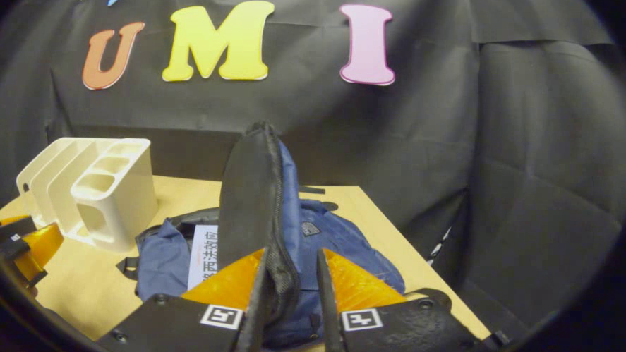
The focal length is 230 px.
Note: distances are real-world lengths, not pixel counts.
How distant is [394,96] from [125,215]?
750 mm

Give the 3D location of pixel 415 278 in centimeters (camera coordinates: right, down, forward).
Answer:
(19.2, 21.3, 35.8)

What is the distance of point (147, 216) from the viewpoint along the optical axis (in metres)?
0.413

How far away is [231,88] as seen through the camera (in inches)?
23.49

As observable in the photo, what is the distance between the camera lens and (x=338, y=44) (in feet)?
1.844

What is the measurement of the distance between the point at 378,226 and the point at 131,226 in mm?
549

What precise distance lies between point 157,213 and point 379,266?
50.7cm

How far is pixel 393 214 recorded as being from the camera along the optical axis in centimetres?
77.9

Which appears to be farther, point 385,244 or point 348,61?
point 348,61

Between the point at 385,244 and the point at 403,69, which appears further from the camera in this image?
the point at 403,69

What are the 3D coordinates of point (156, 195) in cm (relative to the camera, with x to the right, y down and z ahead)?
(-44.4, 6.8, 54.9)

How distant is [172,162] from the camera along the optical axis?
0.658m

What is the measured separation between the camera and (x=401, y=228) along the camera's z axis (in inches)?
31.35

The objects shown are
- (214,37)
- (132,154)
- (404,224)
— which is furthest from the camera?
(404,224)

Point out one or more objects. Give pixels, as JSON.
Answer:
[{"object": "schoolbag", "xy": [334, 246]}, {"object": "black cloth wall", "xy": [518, 140]}]

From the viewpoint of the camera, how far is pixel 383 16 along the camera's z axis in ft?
1.713

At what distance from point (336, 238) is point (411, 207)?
481mm

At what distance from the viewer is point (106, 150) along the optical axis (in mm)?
355
